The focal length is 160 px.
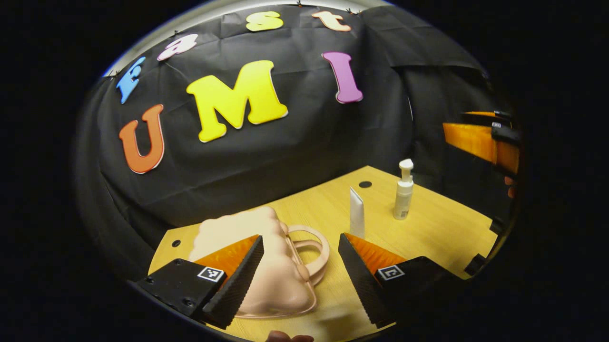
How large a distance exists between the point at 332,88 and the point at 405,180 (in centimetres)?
52.6

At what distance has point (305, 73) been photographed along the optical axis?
510 mm

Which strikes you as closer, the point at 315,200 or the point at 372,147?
the point at 315,200

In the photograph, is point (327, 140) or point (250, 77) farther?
point (327, 140)

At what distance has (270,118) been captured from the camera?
1.742 feet

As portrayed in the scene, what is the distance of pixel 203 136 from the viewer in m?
0.463

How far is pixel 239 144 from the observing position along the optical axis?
20.57 inches

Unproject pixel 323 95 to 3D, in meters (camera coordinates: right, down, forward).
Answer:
(0.085, -0.376, 0.562)

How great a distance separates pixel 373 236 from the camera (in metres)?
0.330

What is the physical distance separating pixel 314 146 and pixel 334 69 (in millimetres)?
430

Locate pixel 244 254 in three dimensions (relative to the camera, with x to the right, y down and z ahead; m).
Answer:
(-0.047, 0.074, 0.096)

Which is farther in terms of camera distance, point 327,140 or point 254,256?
point 327,140

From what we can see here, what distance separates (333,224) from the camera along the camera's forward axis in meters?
0.414

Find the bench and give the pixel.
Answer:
[438,232]

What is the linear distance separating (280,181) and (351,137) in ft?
1.319

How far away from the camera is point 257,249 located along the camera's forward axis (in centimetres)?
11.3

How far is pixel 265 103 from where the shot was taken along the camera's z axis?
50.6cm

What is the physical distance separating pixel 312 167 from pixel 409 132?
68.2cm
